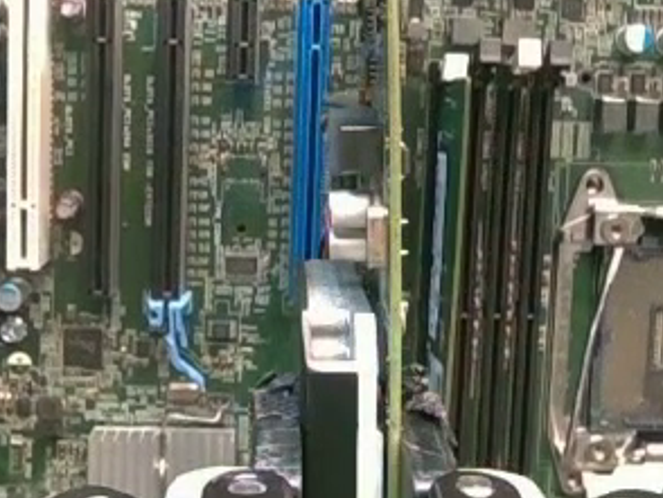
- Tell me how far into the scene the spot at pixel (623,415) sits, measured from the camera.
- 28.7 cm.
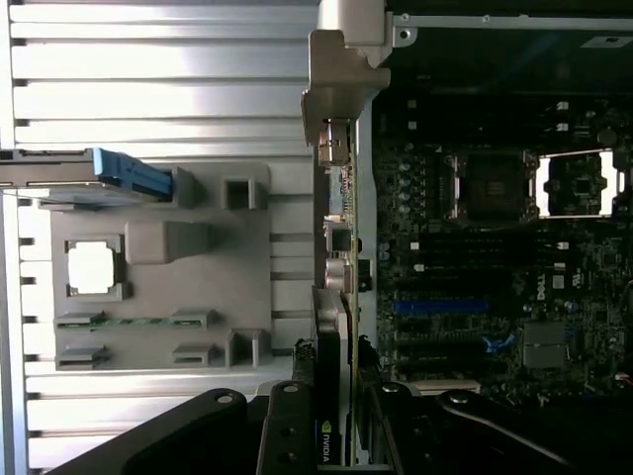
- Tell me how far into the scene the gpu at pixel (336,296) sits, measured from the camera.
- 15.1 cm.
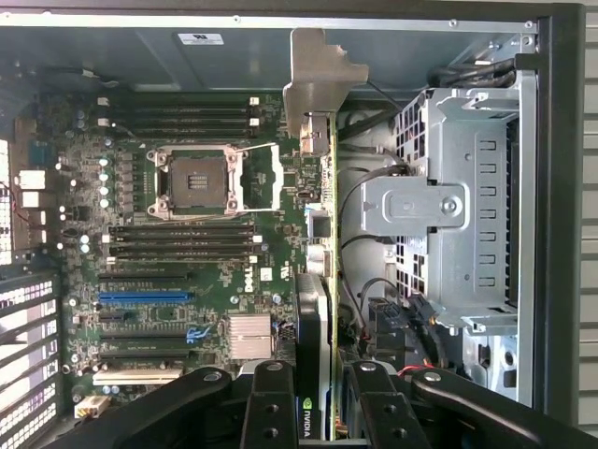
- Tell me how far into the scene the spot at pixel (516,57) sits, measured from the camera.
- 23.9 cm.
